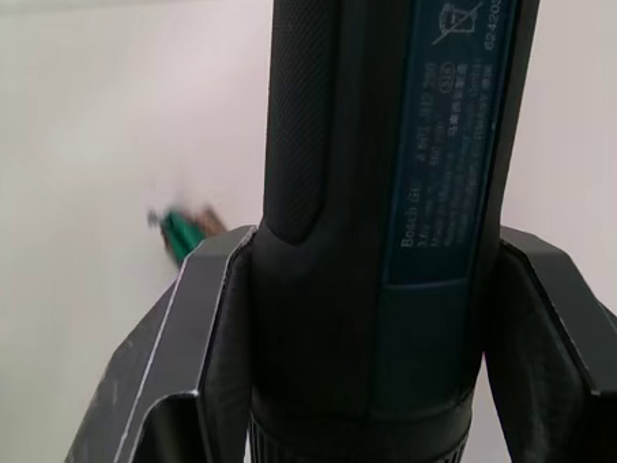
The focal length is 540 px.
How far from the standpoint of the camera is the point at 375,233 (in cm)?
6.7

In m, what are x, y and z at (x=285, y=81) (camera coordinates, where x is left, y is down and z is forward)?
(0.003, -0.019, 0.068)

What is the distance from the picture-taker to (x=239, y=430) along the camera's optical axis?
0.242 feet

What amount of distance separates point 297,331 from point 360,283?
0.041 ft

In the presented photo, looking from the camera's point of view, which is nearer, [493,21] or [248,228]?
[493,21]

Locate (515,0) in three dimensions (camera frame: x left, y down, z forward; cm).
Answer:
(-2.5, -2.7, 6.1)

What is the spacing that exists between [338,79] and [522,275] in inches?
1.43

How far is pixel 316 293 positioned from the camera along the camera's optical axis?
2.85 inches

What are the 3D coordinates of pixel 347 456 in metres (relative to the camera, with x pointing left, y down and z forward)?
(-0.006, 0.033, 0.079)

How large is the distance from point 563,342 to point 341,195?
0.105 ft

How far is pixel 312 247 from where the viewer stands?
7.1cm

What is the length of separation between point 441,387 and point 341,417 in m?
0.015

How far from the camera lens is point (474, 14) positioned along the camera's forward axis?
59mm

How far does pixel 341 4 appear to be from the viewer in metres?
0.061

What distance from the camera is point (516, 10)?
6.1 cm

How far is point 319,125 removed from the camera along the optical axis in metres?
0.065

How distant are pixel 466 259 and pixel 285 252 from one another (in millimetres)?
24

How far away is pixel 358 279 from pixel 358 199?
0.011m

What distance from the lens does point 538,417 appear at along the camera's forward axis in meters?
0.067
